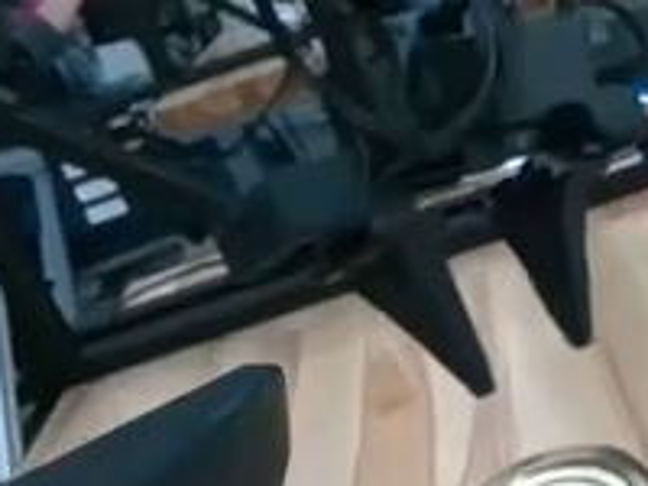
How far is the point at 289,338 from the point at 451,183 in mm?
348

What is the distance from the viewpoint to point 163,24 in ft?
6.679

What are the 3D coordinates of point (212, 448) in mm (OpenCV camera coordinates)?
(-9, 17, 92)

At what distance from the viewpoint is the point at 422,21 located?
395mm

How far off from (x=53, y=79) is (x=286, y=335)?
4.758ft

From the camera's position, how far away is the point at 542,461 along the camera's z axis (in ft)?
1.360

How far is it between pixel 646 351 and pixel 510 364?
0.080m

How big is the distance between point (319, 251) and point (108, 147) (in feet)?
1.275

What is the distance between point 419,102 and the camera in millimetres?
396

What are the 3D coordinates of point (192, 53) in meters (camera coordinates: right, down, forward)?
(-0.223, -0.343, 2.020)

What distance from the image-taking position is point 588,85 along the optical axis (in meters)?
0.376

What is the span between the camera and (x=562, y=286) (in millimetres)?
432

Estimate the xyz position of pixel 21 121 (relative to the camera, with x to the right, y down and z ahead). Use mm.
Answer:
(-193, -81, 767)

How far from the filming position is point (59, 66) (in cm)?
208.1

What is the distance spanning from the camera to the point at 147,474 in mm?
84

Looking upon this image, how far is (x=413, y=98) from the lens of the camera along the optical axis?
39.7cm

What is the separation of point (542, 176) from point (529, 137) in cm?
2.0
